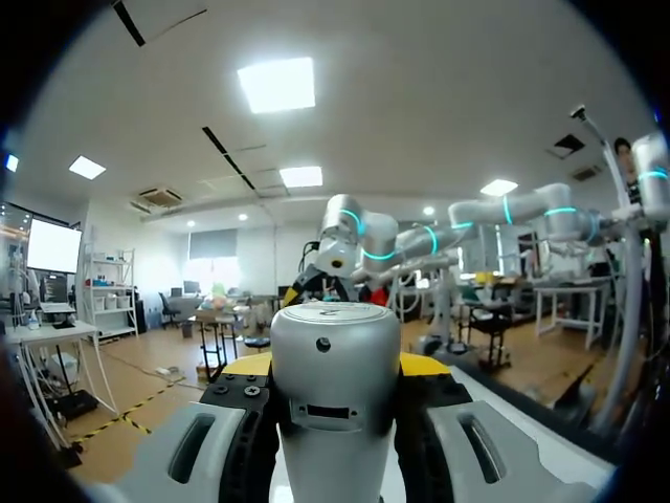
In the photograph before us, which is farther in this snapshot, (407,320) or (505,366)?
(407,320)

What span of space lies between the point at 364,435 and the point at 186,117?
2487 mm

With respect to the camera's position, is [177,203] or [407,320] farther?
[407,320]

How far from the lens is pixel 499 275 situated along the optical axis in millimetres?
4059

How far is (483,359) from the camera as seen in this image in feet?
5.98

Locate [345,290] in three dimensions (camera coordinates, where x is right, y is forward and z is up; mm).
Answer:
(13, 483, -69)

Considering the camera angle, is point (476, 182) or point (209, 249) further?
point (209, 249)

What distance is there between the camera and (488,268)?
424.5 centimetres

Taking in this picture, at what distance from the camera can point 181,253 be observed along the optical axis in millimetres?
4843

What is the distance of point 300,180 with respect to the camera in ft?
10.75

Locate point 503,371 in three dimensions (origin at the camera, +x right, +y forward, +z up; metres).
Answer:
(1.670, 1.600, -1.152)

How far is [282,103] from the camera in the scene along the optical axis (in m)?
1.55

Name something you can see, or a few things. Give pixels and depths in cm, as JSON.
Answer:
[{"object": "probe", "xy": [336, 324], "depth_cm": 7.2}]

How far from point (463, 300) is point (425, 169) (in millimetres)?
1994

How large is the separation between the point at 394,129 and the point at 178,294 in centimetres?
567.3

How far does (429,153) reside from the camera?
2558 millimetres

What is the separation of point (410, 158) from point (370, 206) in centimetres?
175.4

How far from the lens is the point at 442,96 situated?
1492 mm
